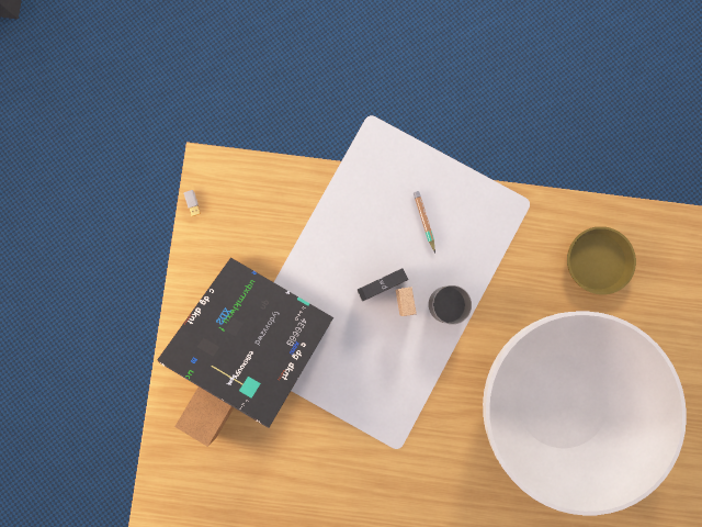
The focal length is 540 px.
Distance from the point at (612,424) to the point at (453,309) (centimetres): 26.8 cm
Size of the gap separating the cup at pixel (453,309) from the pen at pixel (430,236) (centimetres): 4.8 cm
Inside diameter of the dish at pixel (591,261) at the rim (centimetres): 9.0 cm
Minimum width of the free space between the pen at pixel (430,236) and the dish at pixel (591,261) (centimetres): 18.4 cm
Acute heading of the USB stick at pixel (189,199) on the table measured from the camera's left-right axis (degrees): 71 degrees
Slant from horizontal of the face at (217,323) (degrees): 20 degrees
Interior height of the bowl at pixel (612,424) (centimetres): 7.6 cm
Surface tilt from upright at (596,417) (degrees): 90 degrees
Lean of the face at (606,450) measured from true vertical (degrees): 58 degrees
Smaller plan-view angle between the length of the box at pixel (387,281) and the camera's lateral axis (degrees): 25 degrees
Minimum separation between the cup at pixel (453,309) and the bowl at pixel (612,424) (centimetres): 5.9 cm
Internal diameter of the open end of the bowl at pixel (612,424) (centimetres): 24.2 cm
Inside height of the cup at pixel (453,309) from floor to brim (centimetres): 3.9 cm
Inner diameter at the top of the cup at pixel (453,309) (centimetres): 5.1 cm
